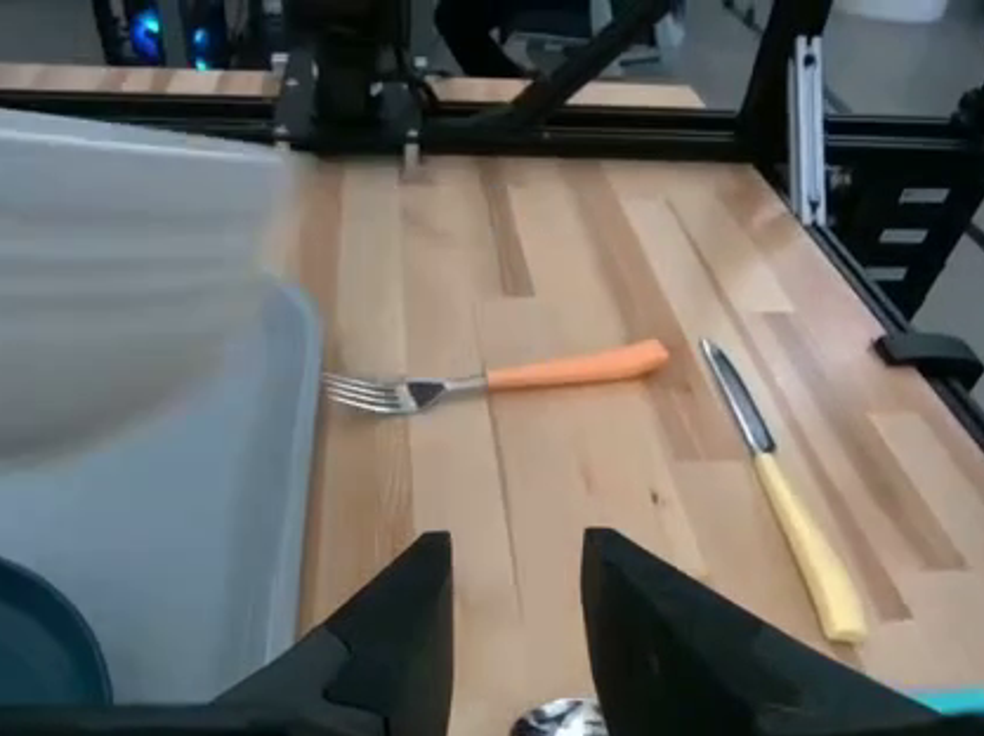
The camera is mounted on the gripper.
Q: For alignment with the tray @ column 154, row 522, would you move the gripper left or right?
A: left
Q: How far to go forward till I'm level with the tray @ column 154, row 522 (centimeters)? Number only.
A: 21.9
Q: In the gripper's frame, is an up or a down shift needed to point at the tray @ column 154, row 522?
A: down
